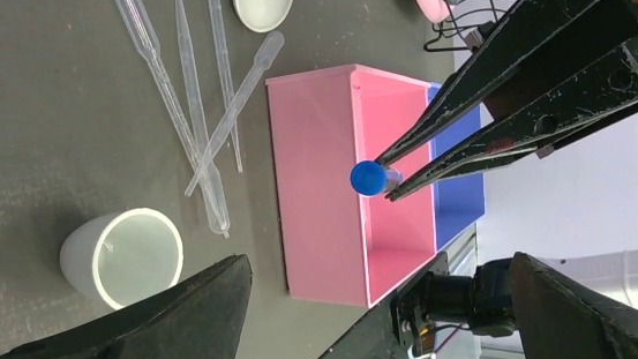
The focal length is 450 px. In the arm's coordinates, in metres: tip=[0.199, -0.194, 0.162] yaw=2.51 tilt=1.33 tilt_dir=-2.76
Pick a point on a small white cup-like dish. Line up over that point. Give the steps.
Small white cup-like dish: at (119, 259)
Where the gripper would land: (114, 261)
Offset right in the image ≈ 0.002 m
Offset up in the image ≈ 0.002 m
Image right, in the arm's axes = (cos(yaw), sin(yaw)) = (cos(2.51), sin(2.51)) = (-0.807, 0.590)
Image up, in the arm's axes = (-sin(yaw), cos(yaw)) = (-0.590, -0.807)
Move = offset right · image right + offset up · image up = 0.002 · (-0.807, 0.590) + 0.002 · (-0.590, -0.807) = (-0.003, 0.000) m
New position = tip + move = (0.199, -0.194) + (-0.003, 0.000) = (0.196, -0.194) m
Distance to move = √((-0.003)² + 0.000²) = 0.003 m
Lined up before moving (within 0.02 m)? 0.003 < 0.02, so yes
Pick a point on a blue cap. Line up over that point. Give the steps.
Blue cap: at (367, 174)
Where the gripper would land: (114, 261)
Offset right in the image ≈ 0.009 m
Offset up in the image ≈ 0.033 m
Image right, in the arm's axes = (cos(yaw), sin(yaw)) = (cos(2.51), sin(2.51)) = (-0.807, 0.590)
Image up, in the arm's axes = (-sin(yaw), cos(yaw)) = (-0.590, -0.807)
Move = offset right · image right + offset up · image up = 0.009 · (-0.807, 0.590) + 0.033 · (-0.590, -0.807) = (-0.027, -0.021) m
New position = tip + move = (0.199, -0.194) + (-0.027, -0.021) = (0.172, -0.215) m
Distance to move = √((-0.027)² + (-0.021)²) = 0.034 m
Lined up before moving (within 0.02 m)? 0.034 ≥ 0.02, so no
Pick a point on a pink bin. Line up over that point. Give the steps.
Pink bin: at (352, 246)
Where the gripper would land: (114, 261)
Offset right in the image ≈ 0.142 m
Offset up in the image ≈ 0.008 m
Image right, in the arm's axes = (cos(yaw), sin(yaw)) = (cos(2.51), sin(2.51)) = (-0.807, 0.590)
Image up, in the arm's axes = (-sin(yaw), cos(yaw)) = (-0.590, -0.807)
Move = offset right · image right + offset up · image up = 0.142 · (-0.807, 0.590) + 0.008 · (-0.590, -0.807) = (-0.119, 0.077) m
New position = tip + move = (0.199, -0.194) + (-0.119, 0.077) = (0.080, -0.117) m
Distance to move = √((-0.119)² + 0.077²) = 0.142 m
Lined up before moving (within 0.02 m)? 0.142 ≥ 0.02, so no
